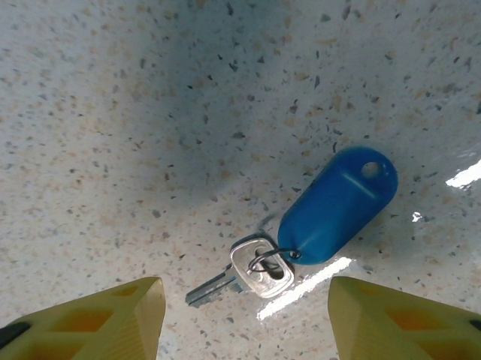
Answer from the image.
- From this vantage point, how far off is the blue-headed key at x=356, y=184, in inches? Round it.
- 4 inches
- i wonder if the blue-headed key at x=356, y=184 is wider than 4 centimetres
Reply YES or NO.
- NO
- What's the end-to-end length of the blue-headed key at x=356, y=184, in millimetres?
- 43 millimetres
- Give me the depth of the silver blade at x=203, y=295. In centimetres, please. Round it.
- 13 centimetres
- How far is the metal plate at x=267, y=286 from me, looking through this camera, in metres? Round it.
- 0.12 metres
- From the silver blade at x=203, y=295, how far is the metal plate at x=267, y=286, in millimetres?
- 31 millimetres
